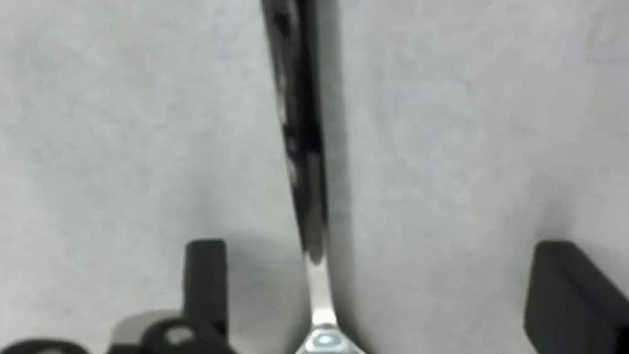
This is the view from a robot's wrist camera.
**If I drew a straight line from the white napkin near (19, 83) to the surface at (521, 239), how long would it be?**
approximately 104 millimeters

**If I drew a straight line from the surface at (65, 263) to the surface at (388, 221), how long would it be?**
approximately 68 millimeters

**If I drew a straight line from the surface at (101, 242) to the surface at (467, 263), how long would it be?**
approximately 75 millimeters

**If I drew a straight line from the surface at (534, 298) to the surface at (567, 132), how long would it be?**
approximately 34 millimeters

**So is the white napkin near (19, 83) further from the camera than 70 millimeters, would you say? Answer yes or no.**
yes

